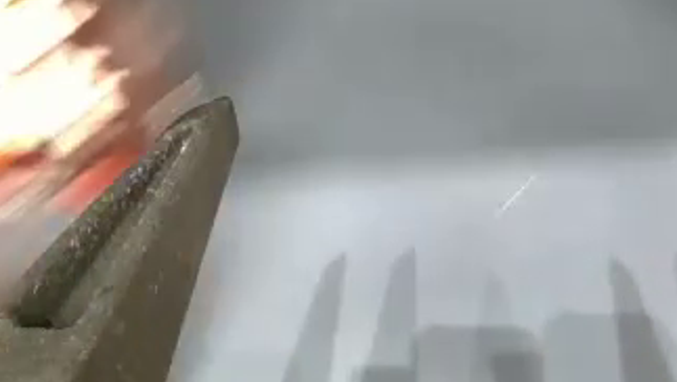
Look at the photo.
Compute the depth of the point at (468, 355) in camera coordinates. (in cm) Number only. 24.1
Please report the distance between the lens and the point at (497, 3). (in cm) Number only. 35.1
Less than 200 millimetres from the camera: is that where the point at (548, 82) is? No
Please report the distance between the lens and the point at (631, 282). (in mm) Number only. 247
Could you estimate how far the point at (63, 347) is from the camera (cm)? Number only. 8.2
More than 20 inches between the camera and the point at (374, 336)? No
